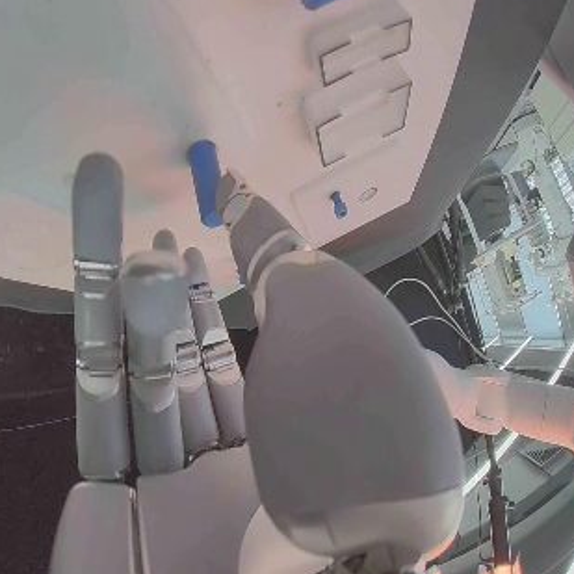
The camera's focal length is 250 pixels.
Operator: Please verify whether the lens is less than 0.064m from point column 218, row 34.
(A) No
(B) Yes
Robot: (A) No
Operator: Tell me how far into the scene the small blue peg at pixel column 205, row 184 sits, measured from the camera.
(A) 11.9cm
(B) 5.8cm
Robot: (A) 11.9cm
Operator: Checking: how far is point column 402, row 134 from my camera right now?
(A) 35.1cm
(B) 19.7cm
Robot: (B) 19.7cm
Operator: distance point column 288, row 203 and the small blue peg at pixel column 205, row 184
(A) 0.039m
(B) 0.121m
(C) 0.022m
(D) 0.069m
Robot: (B) 0.121m
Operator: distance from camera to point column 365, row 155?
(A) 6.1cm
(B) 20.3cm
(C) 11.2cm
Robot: (B) 20.3cm
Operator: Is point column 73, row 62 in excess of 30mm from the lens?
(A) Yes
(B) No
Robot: (A) Yes
